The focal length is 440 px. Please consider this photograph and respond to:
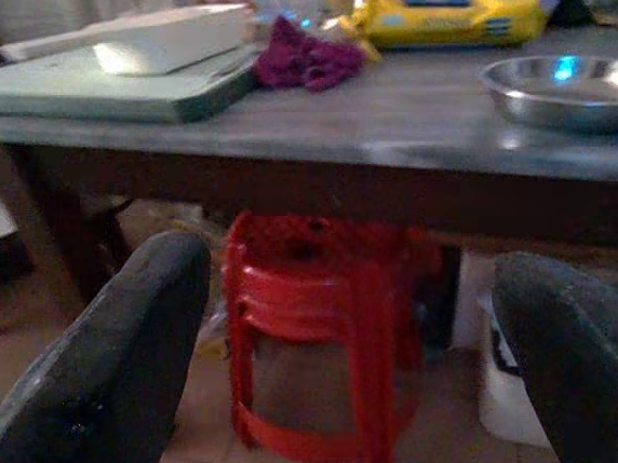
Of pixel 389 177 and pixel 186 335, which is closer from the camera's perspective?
pixel 186 335

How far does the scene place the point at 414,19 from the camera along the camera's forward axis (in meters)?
0.576

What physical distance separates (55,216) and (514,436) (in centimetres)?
89.7

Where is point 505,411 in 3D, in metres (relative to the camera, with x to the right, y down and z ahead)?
(0.373, 0.344, 0.807)

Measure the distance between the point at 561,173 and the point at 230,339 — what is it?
60.3 cm

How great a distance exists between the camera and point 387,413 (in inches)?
28.81

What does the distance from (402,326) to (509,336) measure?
0.842 metres

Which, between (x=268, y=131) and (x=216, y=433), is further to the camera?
(x=216, y=433)

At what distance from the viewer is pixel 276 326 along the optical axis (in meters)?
0.653

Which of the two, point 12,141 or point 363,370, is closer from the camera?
point 12,141

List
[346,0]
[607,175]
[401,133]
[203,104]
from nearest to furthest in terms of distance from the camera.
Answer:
[607,175]
[401,133]
[203,104]
[346,0]

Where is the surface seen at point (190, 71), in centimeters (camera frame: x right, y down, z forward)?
(-13.5, -18.3, 50.0)

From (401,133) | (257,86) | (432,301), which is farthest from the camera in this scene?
(432,301)

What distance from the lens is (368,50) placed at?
530 millimetres

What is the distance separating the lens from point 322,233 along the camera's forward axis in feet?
2.290

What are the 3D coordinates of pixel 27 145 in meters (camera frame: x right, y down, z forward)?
(-0.324, -0.100, 0.509)

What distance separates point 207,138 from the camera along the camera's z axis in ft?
1.269

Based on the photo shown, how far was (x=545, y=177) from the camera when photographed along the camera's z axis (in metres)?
0.329

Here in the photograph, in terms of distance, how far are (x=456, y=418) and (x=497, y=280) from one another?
0.929 m

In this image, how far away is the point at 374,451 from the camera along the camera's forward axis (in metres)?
0.767

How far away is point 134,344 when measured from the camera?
0.210 feet

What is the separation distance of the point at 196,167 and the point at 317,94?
150 millimetres

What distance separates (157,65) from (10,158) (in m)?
0.206
